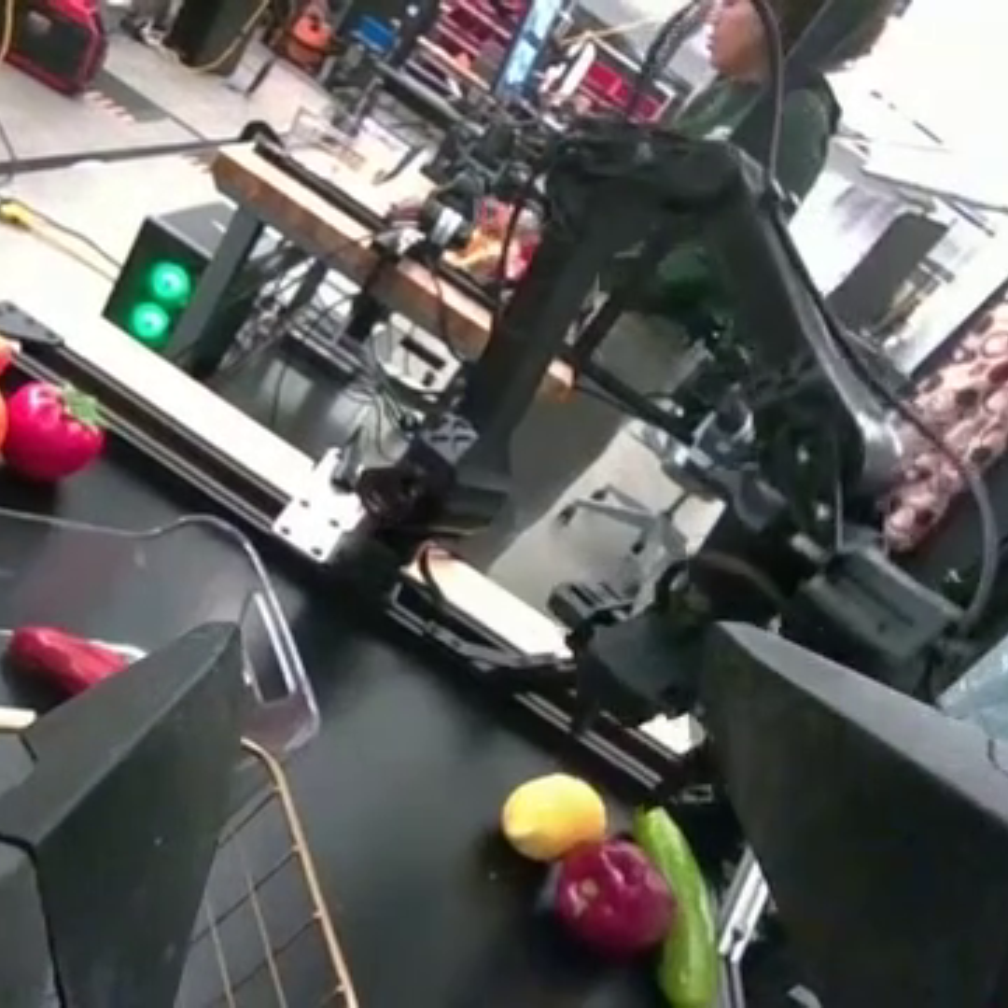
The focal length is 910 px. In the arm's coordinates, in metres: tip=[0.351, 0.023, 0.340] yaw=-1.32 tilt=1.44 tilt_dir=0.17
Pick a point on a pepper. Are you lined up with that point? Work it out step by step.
Pepper: pixel (57, 656)
Spot straight below the gripper: below the image
Offset right in the image: about -0.052 m
Offset up in the image: about 0.312 m
Image right, in the arm's axes = (cos(yaw), sin(yaw)) = (cos(-1.32), sin(-1.32)) = (0.248, -0.969)
Image up, in the arm's axes = (-sin(yaw), cos(yaw)) = (0.969, 0.248)
Move = offset right * image right + offset up * image up = -0.052 * (0.248, -0.969) + 0.312 * (0.969, 0.248) = (0.289, 0.128) m
New position = tip + move = (0.351, 0.023) + (0.289, 0.128) = (0.640, 0.151) m
Distance to move = sqrt(0.289^2 + 0.128^2) = 0.316 m
Lined up (within 0.02 m)? 0.316 >= 0.02, so no
